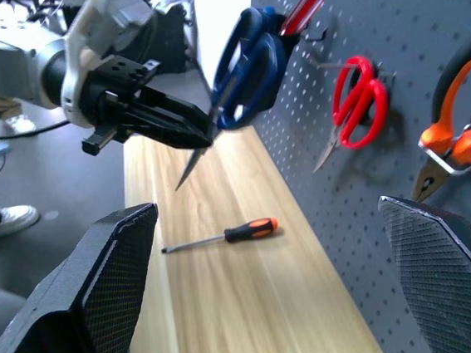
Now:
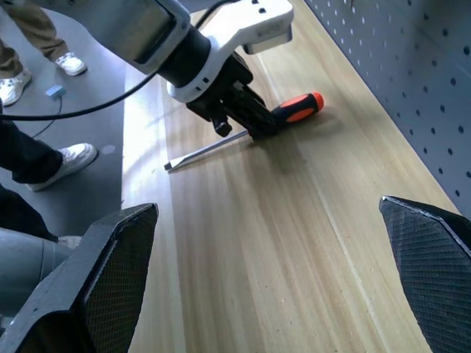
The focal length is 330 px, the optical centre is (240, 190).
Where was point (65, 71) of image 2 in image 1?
[14, 132]
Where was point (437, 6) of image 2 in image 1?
[343, 185]
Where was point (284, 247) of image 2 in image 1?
[249, 318]
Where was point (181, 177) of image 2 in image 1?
[174, 260]
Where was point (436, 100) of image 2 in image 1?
[342, 233]
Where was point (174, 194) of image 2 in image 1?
[170, 275]
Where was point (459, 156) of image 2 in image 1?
[353, 267]
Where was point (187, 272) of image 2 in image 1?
[182, 333]
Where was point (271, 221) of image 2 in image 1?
[240, 299]
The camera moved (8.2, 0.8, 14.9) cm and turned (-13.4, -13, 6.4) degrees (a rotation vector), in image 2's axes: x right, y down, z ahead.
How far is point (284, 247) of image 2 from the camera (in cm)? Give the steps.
Match in image 1: (249, 318)
Lens distortion: small
Without the rotation = (249, 318) rotated by (13.4, 13, -6.4) degrees = (333, 232)
Disparity in x = 333 - 284 = 49 px
Pixels from centre = 333 - 240 = 93 px
Depth = (focal length * move right - pixels from centre * move ahead) / disparity = (330 * 8.2 - 93 * 14.9) / 49 = (2706 - 1385.7) / 49 = 1320.3 / 49 = 26.9 cm
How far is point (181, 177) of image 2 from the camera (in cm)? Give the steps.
Match in image 1: (174, 260)
Lens distortion: small
Without the rotation = (174, 260) rotated by (13.4, 13, -6.4) degrees = (254, 184)
Disparity in x = 254 - 181 = 73 px
Pixels from centre = 254 - 240 = 14 px
Depth = (focal length * move right - pixels from centre * move ahead) / disparity = (330 * 8.2 - 14 * 14.9) / 73 = (2706 - 208.6) / 73 = 2497.4 / 73 = 34.2 cm
